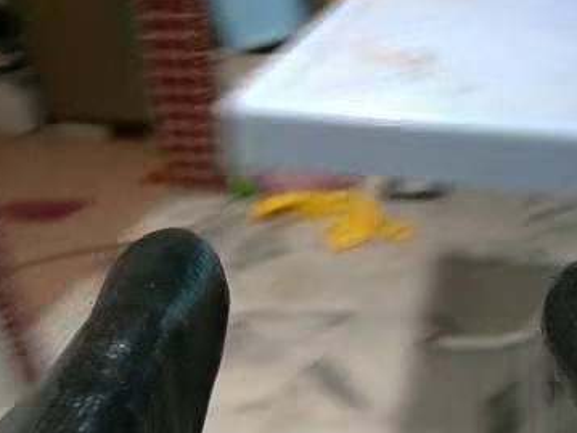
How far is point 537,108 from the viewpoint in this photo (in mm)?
403

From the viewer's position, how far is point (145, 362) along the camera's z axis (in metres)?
0.07

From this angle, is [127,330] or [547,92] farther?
[547,92]

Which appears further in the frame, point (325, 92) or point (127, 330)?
point (325, 92)

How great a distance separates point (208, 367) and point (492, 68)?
0.43 metres

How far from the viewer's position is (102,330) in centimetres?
7.4

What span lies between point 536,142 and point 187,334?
0.35m

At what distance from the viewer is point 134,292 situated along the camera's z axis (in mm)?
82

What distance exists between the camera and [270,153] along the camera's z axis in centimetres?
44.8

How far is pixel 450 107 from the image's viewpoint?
416 millimetres

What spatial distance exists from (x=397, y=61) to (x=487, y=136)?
0.12 metres

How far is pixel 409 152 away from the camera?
41.8cm

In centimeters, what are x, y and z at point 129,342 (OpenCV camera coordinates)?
(-1.7, 1.3, 7.1)

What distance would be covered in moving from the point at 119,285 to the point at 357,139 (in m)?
0.35

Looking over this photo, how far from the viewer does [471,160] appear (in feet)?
1.34

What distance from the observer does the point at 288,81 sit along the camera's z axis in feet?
1.53

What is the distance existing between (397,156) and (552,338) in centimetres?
32.9

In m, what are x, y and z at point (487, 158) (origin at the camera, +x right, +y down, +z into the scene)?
(0.126, -0.036, 0.404)

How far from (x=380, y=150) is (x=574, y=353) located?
0.34 m

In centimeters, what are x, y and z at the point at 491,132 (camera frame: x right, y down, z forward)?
(12.5, -5.1, 39.4)
